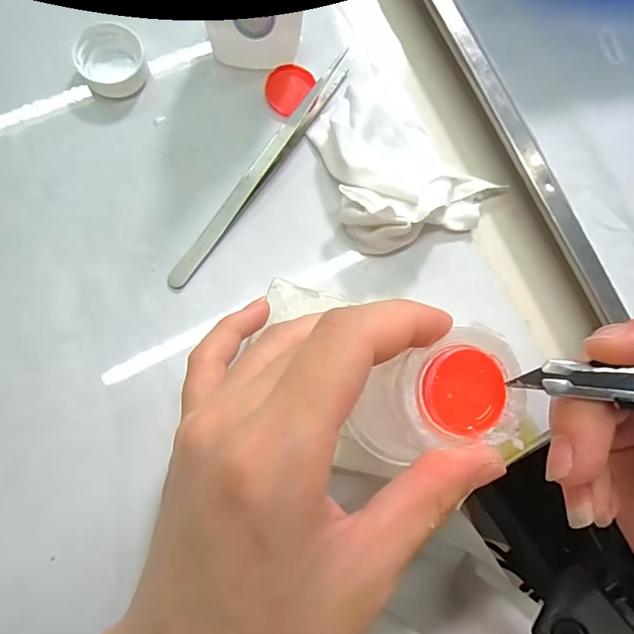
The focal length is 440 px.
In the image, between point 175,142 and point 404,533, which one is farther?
point 175,142

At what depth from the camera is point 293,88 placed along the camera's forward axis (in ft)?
0.70

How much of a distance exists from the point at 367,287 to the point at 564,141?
13.5 cm

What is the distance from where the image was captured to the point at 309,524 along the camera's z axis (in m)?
0.10

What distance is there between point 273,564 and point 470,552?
30.2 cm

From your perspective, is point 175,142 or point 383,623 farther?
point 383,623

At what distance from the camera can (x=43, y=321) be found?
7.12 inches

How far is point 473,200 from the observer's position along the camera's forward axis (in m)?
0.22

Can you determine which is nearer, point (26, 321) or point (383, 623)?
point (26, 321)

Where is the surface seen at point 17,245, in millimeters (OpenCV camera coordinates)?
(-129, -31, 187)

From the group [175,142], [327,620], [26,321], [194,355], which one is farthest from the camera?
[175,142]

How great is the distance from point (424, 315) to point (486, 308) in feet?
0.35

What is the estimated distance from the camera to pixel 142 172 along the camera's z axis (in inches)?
7.81

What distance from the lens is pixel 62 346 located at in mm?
181

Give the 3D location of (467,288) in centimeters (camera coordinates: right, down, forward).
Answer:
(7.3, -1.4, 21.1)

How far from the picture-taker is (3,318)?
18.0 cm

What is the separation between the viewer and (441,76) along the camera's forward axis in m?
0.23

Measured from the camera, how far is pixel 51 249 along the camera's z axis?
0.19 m

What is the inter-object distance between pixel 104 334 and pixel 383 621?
0.757 feet

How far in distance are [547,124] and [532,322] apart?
4.26 inches

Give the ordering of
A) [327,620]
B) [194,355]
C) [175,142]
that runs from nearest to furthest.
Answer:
1. [327,620]
2. [194,355]
3. [175,142]

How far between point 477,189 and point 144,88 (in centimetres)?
16.7

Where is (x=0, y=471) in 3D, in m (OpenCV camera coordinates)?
(-0.125, 0.061, 0.171)
